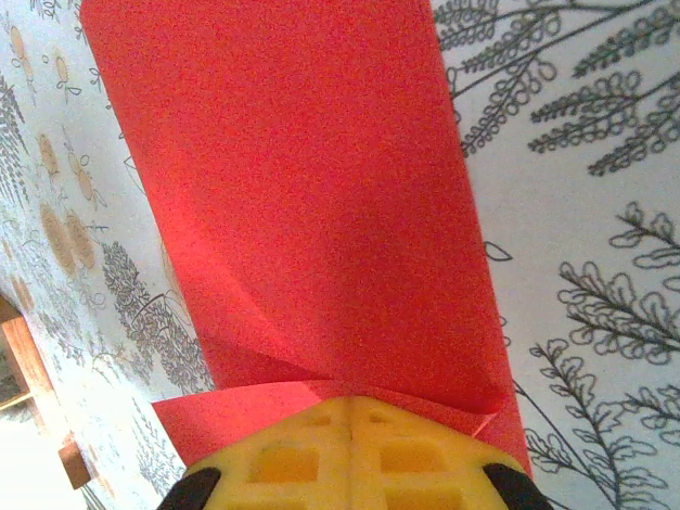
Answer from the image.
Depth reading at the point at <271, 391>?
[A] 11.1cm [B] 6.0cm
[A] 11.1cm
If you measured from the camera, would the point at <259, 280> or the point at <505, 30> be closer?
[A] the point at <259, 280> [B] the point at <505, 30>
[B] the point at <505, 30>
Distance of the point at <68, 416> from the lens?
[A] 90.4cm [B] 30.0cm [C] 43.4cm [D] 62.6cm
[C] 43.4cm
Depth to the point at <266, 51>, please.
[A] 3.4cm [B] 7.5cm
[B] 7.5cm
